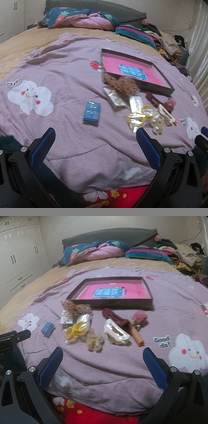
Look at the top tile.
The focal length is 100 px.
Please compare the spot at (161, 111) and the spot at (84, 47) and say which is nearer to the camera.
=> the spot at (161, 111)
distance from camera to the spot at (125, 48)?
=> around 596 millimeters
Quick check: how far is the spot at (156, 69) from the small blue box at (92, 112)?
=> around 447 millimeters
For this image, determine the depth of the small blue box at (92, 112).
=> around 200 millimeters
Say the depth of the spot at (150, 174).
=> around 202 millimeters
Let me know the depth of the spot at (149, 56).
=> around 664 millimeters
